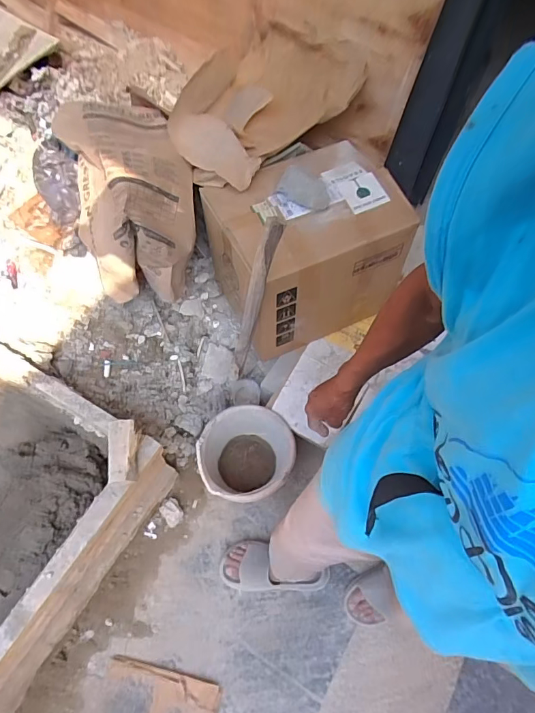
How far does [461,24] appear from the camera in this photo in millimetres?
1056

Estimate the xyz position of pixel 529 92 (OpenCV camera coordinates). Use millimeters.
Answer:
(121, -122, 201)

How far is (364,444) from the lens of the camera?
19.75 inches

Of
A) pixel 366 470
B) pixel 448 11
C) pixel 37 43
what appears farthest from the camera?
pixel 37 43

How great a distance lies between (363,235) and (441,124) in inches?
21.74

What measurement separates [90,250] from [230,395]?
57.1cm

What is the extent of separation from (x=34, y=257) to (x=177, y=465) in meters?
0.701

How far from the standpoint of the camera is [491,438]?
25.7 cm

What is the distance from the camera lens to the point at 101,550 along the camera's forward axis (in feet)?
3.584

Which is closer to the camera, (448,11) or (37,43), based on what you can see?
(448,11)

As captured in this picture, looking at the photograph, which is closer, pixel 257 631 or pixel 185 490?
pixel 257 631

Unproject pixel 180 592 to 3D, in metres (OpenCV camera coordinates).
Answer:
(-0.223, 0.607, 1.118)

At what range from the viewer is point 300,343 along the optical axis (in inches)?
50.30

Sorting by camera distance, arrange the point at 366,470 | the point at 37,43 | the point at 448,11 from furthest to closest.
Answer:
the point at 37,43
the point at 448,11
the point at 366,470

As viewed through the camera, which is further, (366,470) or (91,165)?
(91,165)

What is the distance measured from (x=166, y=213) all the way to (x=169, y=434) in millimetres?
614

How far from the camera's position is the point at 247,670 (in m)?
1.037

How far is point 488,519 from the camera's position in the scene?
0.285 meters

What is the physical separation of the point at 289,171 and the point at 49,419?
96.9 cm

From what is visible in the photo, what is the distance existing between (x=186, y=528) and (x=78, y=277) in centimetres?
75.9

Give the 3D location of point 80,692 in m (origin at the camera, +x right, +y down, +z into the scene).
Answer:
(-0.436, 0.784, 1.011)

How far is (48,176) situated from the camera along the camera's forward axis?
1181mm

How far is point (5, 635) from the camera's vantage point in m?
0.795
